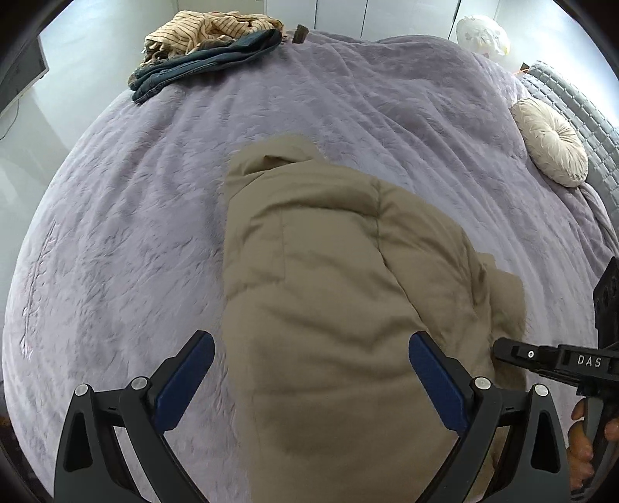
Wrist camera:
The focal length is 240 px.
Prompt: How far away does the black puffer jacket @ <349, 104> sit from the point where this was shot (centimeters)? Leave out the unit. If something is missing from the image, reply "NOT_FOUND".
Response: NOT_FOUND

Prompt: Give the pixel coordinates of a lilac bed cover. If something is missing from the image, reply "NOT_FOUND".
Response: <135, 213>

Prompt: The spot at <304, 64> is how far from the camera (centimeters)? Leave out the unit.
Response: 47.7

